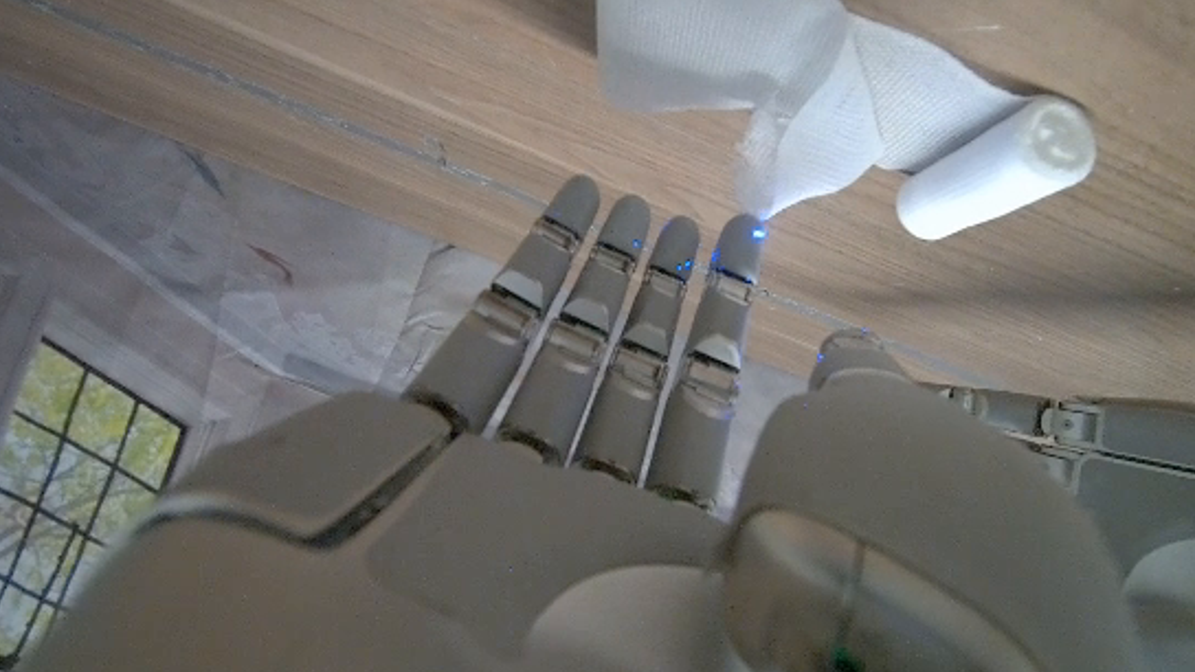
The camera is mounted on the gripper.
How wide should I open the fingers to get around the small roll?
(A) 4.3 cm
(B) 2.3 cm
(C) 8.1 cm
(B)
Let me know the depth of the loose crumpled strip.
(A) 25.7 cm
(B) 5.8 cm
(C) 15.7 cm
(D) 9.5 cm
(C)
